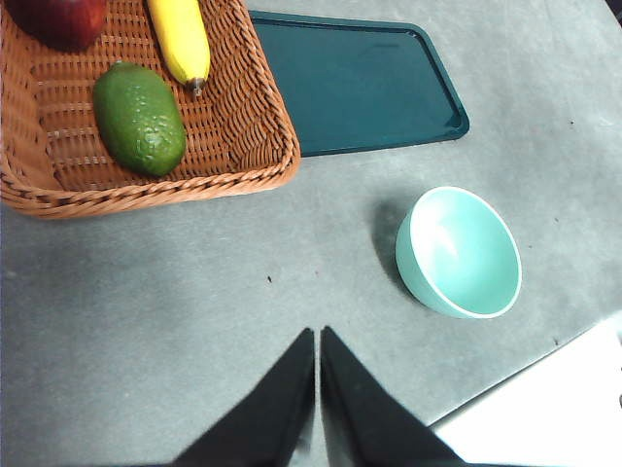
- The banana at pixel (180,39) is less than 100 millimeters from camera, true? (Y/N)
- N
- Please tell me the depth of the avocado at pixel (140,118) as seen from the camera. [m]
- 0.286 meters
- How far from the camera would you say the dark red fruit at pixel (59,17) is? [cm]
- 30.0 centimeters
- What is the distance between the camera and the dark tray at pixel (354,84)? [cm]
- 48.0 centimeters
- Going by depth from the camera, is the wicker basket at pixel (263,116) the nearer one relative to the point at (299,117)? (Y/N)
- Y
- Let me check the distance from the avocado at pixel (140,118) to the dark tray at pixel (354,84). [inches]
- 10.3 inches
